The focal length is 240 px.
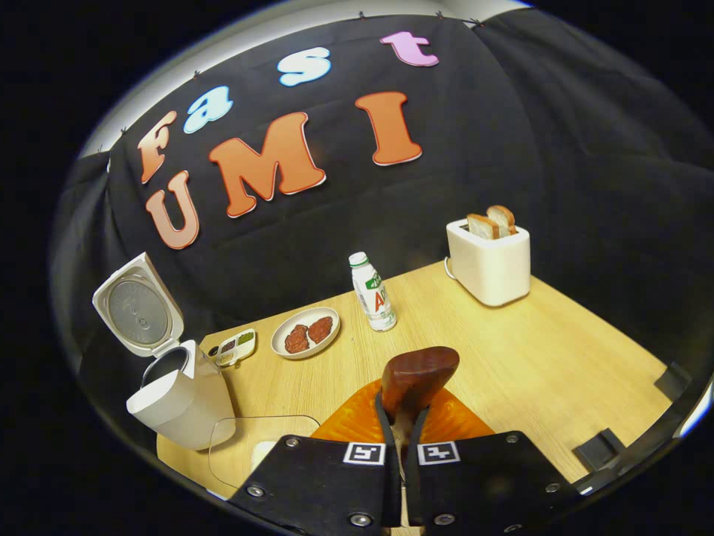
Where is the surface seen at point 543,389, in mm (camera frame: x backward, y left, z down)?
(-205, -237, 186)

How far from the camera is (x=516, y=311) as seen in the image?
37.2 cm

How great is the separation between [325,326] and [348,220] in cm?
36.1

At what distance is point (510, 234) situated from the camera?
1.202 feet

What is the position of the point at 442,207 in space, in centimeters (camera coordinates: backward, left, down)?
(-70.3, -26.4, -22.1)

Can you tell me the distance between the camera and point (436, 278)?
2.022 ft

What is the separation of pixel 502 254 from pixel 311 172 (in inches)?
22.78

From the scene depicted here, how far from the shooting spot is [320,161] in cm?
64.9

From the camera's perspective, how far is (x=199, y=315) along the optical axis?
0.890 m

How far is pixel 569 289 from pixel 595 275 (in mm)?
157

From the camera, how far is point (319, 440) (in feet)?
0.219

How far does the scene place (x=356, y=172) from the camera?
2.178 ft

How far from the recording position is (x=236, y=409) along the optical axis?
1.258ft

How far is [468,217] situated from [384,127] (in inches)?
16.88

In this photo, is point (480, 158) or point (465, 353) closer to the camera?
point (465, 353)

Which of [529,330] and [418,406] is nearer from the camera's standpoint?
[418,406]

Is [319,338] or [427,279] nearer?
[319,338]

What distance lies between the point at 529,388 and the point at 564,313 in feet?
0.625

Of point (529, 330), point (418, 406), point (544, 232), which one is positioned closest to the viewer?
point (418, 406)

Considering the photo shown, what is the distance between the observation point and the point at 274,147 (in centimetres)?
62.3

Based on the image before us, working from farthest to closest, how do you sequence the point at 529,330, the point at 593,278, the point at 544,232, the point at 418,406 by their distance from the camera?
the point at 544,232 > the point at 593,278 > the point at 529,330 > the point at 418,406

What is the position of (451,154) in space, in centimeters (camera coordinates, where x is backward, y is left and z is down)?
(-63.4, -27.9, -41.2)

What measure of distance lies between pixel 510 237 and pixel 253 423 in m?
0.619
